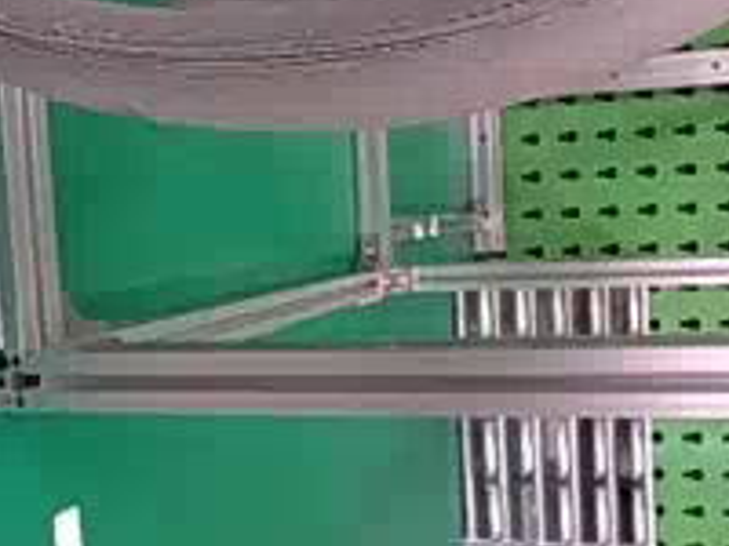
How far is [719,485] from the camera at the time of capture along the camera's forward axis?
976mm

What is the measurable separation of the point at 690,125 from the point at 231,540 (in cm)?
78.5

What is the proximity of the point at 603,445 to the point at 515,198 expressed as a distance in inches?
13.74

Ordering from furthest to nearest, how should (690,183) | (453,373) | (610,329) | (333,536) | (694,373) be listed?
1. (690,183)
2. (610,329)
3. (333,536)
4. (453,373)
5. (694,373)

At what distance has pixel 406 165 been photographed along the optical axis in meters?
0.781

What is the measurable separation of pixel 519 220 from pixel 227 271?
67.0 centimetres

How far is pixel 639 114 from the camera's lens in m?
0.977

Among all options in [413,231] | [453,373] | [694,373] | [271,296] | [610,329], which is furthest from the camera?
[610,329]

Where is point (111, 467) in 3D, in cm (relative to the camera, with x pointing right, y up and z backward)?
(-10.5, -8.2, -34.6)

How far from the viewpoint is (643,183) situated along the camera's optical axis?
981 millimetres

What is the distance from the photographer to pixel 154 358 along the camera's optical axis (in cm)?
25.8

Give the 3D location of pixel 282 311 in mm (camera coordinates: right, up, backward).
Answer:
(-45, -22, -456)

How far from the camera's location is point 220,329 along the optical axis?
392 millimetres

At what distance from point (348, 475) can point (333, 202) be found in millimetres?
205

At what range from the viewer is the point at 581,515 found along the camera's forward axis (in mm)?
885

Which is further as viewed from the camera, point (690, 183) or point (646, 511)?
point (690, 183)

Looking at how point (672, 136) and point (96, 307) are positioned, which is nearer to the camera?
point (96, 307)

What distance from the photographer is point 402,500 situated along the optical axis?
72.6cm

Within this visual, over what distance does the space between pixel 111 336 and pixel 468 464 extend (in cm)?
67.9

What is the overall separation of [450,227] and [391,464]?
28.9 centimetres

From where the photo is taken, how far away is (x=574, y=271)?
1.963 feet

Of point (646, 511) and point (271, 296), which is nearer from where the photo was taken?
point (271, 296)

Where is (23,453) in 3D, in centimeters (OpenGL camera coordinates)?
(-12.1, -6.5, -30.1)
